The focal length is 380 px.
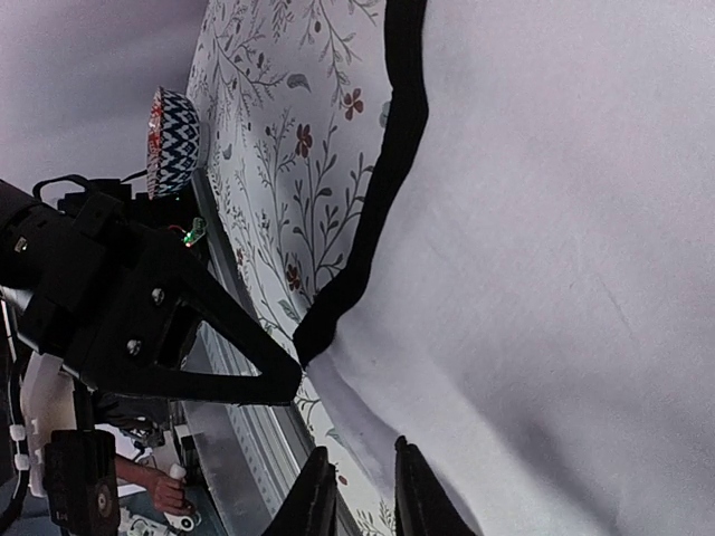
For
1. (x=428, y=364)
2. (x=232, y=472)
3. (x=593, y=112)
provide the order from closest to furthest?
1. (x=593, y=112)
2. (x=428, y=364)
3. (x=232, y=472)

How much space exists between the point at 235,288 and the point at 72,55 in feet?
1.425

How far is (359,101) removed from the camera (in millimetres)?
155

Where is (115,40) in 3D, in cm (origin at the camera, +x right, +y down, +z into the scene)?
(-34.0, -31.3, 39.2)

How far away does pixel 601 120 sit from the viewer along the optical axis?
0.247 feet

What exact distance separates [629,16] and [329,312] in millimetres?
152

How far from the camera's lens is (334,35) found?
0.165 meters

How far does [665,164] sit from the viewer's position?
0.064m

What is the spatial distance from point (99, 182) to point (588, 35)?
428 millimetres

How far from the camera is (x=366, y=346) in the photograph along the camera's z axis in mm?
147

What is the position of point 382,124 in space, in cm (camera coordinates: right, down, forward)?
(0.9, -5.6, 14.4)

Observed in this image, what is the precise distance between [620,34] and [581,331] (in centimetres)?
7.6

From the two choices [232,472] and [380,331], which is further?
[232,472]

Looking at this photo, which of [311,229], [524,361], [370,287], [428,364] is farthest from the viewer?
[311,229]

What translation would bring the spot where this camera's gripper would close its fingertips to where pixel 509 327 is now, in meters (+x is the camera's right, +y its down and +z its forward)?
(0.041, -0.035, 0.008)

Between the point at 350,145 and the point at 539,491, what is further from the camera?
the point at 350,145

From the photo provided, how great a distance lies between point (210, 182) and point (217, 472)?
43.8 cm

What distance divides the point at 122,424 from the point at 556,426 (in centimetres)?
293.8

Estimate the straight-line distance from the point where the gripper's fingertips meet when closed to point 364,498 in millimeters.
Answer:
112

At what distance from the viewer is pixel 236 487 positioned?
415mm

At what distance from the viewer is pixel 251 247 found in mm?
267

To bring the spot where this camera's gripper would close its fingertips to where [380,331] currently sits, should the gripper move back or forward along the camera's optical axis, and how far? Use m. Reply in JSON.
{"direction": "forward", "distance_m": 0.049}

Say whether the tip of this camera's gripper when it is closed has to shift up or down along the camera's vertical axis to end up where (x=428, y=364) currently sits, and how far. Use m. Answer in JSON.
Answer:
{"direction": "up", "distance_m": 0.019}

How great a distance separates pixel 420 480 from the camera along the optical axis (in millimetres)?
72

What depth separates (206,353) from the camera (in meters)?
0.414

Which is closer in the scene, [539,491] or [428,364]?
[539,491]

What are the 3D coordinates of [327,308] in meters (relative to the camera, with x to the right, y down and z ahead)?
(-0.014, 0.019, 0.164)
